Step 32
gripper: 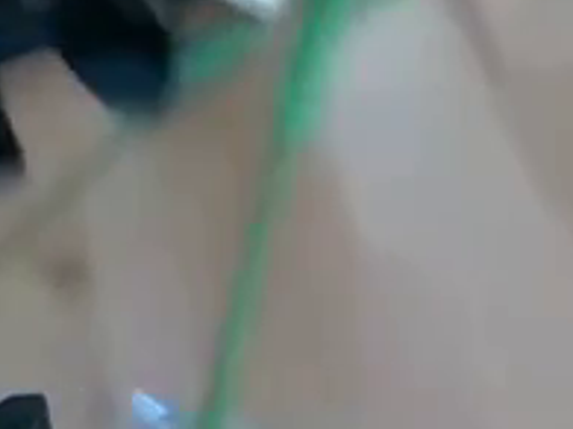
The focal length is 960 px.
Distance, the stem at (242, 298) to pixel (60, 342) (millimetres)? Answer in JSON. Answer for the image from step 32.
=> {"value_mm": 103}
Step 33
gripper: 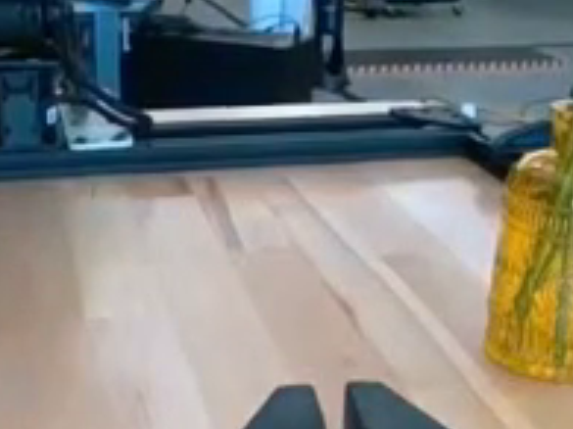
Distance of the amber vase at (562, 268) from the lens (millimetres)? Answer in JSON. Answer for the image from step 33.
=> {"value_mm": 457}
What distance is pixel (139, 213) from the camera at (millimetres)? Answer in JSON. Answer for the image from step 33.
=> {"value_mm": 665}
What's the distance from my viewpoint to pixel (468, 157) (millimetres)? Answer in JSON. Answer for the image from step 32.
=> {"value_mm": 516}
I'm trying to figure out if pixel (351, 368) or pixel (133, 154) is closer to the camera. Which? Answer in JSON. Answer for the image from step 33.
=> {"value": "pixel (351, 368)"}
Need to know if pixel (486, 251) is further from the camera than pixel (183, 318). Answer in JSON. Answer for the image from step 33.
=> {"value": true}
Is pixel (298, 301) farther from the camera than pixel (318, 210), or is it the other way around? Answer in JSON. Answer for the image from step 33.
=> {"value": "pixel (318, 210)"}
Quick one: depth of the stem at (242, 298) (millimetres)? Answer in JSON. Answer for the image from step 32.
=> {"value_mm": 496}
